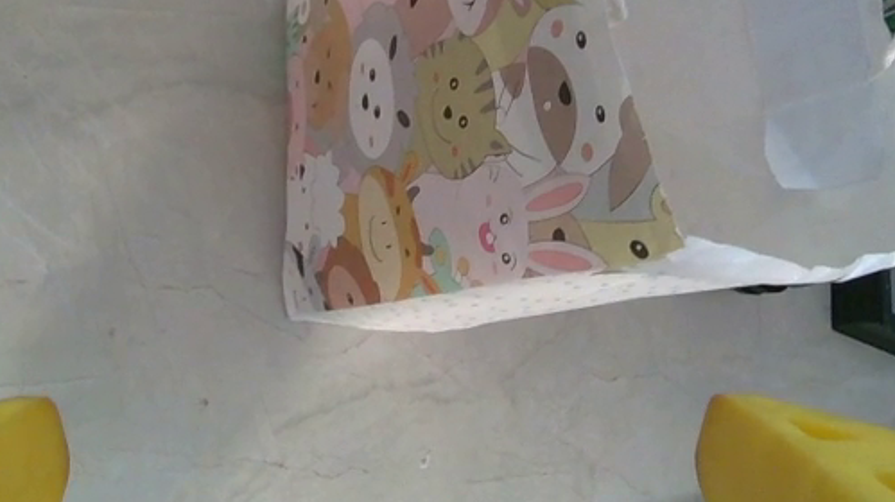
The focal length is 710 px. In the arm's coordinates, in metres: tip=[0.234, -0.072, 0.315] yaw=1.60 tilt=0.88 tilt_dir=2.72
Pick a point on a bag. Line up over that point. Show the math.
Bag: pixel (594, 74)
Where the gripper would land: (94, 408)
Gap right in the picture ≈ 0.086 m
Gap up in the picture ≈ 0.087 m
Picture right, in the arm's axes = (cos(yaw), sin(yaw)) = (cos(1.60), sin(1.60)) = (-0.029, 1.000)
Picture up, in the arm's axes = (-sin(yaw), cos(yaw)) = (-1.000, -0.029)
Move = gap right × picture right + gap up × picture up = 0.086 × (-0.029, 1.000) + 0.087 × (-1.000, -0.029) = (-0.089, 0.083) m
New position = tip + move = (0.234, -0.072) + (-0.089, 0.083) = (0.145, 0.011) m
Length of the move = √((-0.089)² + 0.083²) = 0.122 m
Lined up already (within 0.02 m)? 0.122 ≥ 0.02, so no
